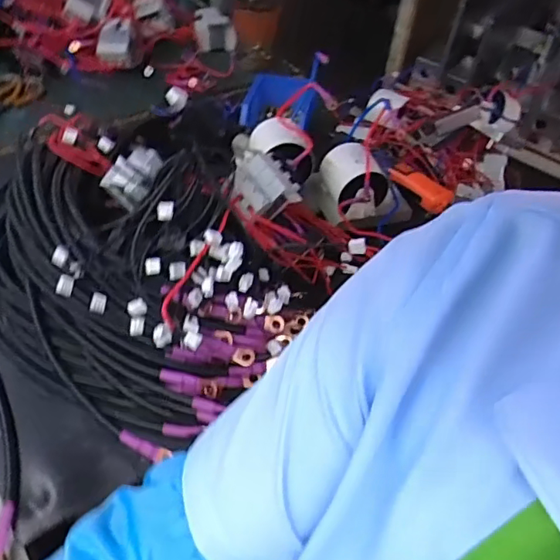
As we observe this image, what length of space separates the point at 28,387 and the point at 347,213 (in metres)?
0.461

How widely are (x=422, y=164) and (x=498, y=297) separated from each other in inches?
37.37

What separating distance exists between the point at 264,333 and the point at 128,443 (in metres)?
0.183

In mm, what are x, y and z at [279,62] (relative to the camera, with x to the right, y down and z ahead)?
(-2, -471, 1217)

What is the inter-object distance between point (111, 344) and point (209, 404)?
0.130 meters

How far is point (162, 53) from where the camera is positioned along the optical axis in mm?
1202

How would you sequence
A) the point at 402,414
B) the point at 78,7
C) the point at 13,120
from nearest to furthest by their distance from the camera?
the point at 402,414 → the point at 13,120 → the point at 78,7

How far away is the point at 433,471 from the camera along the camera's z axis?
0.213 m

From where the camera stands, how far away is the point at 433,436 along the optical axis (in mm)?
212

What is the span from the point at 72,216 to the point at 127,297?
0.143 m

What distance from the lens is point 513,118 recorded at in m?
1.092

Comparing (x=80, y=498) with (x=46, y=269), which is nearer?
(x=80, y=498)

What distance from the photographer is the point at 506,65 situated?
1738 mm

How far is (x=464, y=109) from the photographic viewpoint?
1.027 metres

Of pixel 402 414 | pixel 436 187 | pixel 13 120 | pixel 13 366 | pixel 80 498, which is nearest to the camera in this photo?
pixel 402 414

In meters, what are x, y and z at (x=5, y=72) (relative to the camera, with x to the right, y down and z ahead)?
(-0.530, -0.400, 1.072)

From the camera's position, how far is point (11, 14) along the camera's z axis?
42.20 inches

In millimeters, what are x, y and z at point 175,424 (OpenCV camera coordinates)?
(-106, 147, 553)

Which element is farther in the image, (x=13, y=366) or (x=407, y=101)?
(x=407, y=101)

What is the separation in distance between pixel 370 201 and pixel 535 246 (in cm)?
57.2

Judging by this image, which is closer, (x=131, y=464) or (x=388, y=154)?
(x=131, y=464)

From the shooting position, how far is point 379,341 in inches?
8.86

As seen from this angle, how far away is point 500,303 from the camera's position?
0.208 m
